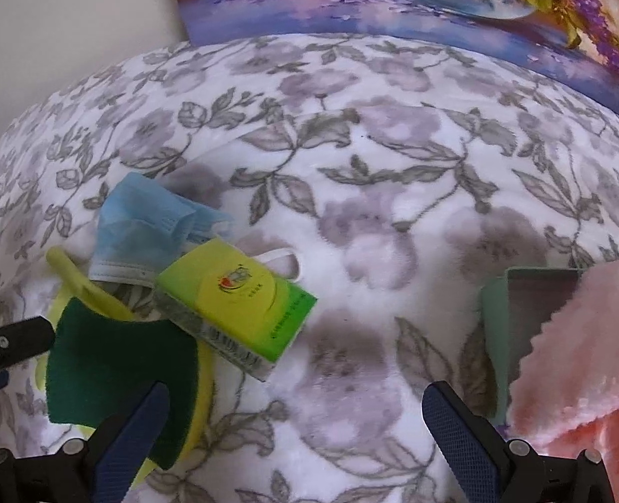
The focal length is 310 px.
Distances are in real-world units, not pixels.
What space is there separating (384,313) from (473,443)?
0.295 feet

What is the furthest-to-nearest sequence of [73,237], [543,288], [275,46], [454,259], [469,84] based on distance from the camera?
[275,46] → [469,84] → [73,237] → [454,259] → [543,288]

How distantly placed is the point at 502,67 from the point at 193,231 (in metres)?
0.349

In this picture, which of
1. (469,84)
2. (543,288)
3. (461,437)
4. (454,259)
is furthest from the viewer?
(469,84)

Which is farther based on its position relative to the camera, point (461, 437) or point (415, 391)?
point (415, 391)

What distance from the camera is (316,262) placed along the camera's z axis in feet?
0.548

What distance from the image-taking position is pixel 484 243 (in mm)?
163

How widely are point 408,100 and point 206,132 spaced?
0.163 m

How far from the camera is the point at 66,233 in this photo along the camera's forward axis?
20.2 cm

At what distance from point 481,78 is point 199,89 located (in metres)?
0.272

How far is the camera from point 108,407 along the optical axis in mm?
109

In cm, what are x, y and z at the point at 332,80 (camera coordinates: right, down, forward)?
(2.1, -14.8, 23.6)

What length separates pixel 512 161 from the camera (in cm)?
18.7

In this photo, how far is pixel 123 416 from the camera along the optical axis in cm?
6.9

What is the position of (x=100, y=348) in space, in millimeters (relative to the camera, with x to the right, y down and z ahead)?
(-105, 46, 122)

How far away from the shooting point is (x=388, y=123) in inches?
7.69

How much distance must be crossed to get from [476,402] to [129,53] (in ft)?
1.870

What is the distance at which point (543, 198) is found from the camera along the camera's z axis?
173mm

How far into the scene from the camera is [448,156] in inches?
7.52

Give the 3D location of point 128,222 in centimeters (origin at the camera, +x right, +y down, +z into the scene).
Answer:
(-10.5, -2.0, 15.8)

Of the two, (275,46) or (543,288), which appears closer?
(543,288)

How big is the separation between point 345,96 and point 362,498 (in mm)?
269

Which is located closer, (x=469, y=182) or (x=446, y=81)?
(x=469, y=182)
